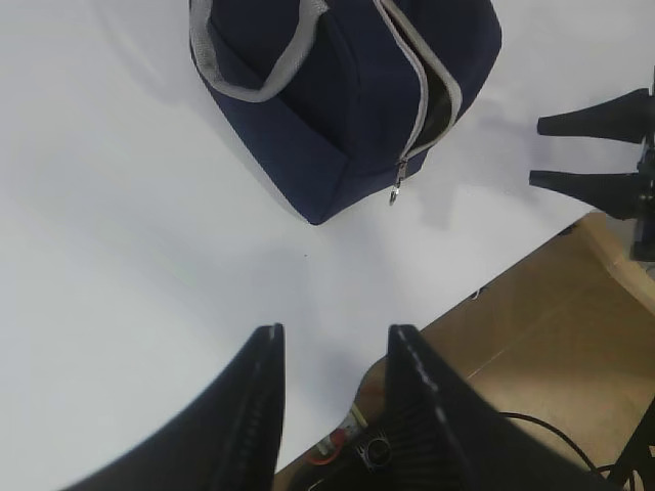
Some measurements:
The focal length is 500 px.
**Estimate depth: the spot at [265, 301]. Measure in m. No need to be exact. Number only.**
0.47

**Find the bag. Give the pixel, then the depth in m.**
[337, 92], 0.36 m

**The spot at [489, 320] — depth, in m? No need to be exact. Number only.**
1.31

